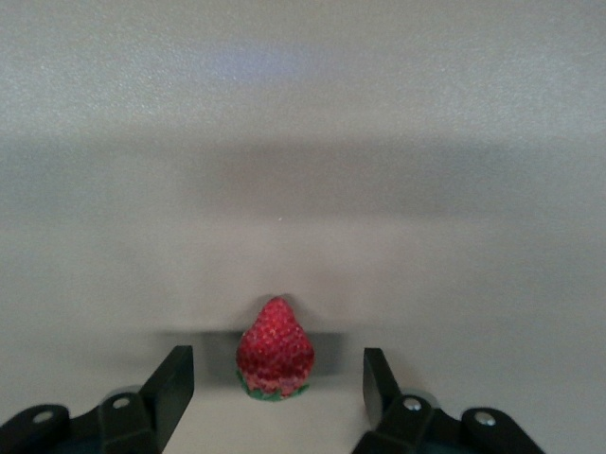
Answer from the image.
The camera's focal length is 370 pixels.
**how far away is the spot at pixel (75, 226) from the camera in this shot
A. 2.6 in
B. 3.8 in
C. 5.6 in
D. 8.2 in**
C. 5.6 in

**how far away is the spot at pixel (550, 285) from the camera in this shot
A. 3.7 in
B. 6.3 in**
B. 6.3 in

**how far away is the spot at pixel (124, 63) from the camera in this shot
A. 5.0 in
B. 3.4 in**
A. 5.0 in

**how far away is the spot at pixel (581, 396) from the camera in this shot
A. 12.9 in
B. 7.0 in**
B. 7.0 in

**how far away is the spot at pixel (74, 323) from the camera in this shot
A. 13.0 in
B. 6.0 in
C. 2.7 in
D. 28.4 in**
B. 6.0 in

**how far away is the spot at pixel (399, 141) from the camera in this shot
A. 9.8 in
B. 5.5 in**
B. 5.5 in

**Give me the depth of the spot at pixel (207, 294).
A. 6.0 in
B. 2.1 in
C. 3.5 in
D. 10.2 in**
A. 6.0 in

